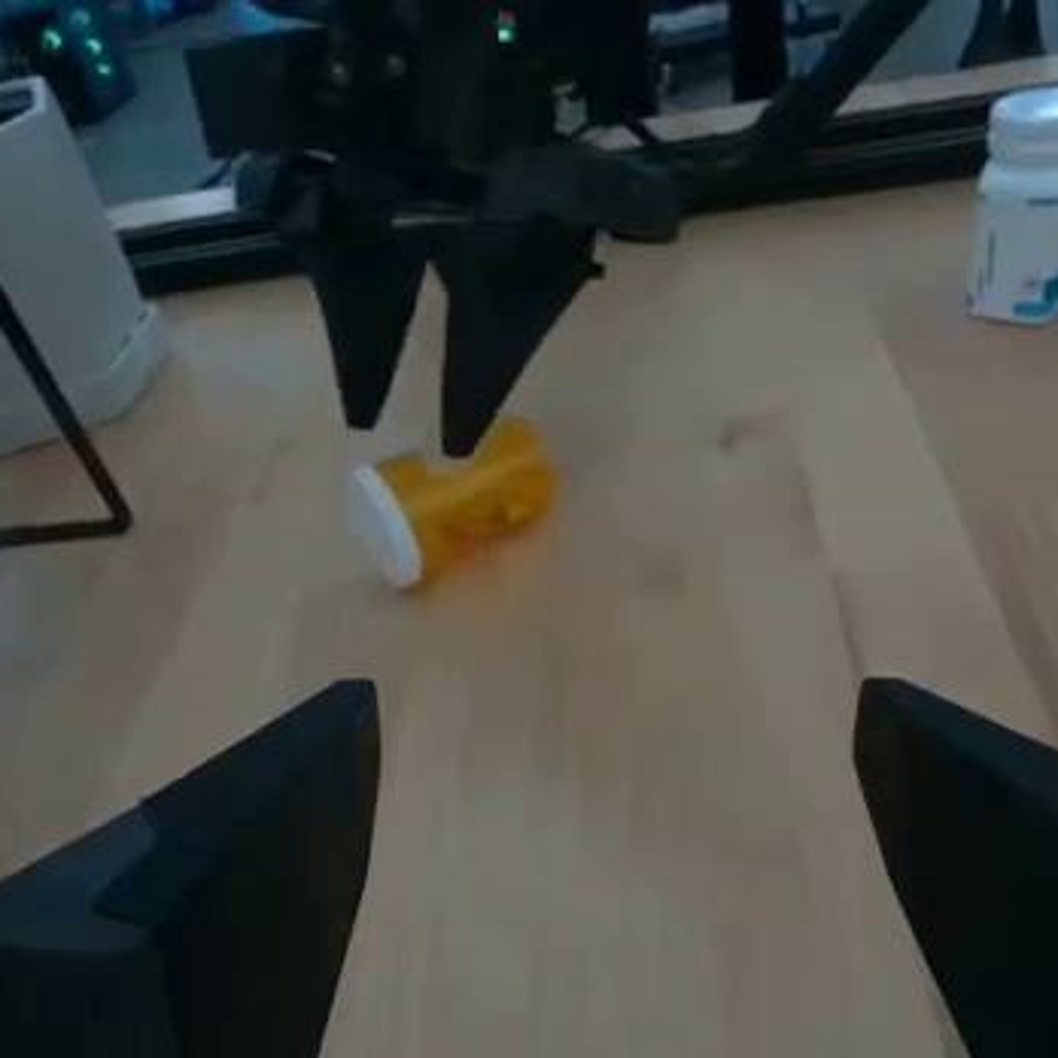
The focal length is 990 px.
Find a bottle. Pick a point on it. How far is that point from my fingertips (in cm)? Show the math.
Where the fingertips would meet: pixel (622, 728), depth ≈ 11.0 cm
Bottle: pixel (457, 509), depth ≈ 34.5 cm
Forward = object depth − fingertip depth = 34.5 − 11.0 = 23.5 cm
Right of the fingertips ≈ -3.6 cm
Down from the fingertips ≈ -3.6 cm
Distance = √(forward² + right² + down²) = √(23.5² + (-3.6)² + (-3.6)²) = 24.0 cm
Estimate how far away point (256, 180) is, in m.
0.348
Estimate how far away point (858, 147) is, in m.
0.540
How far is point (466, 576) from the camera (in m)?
0.355
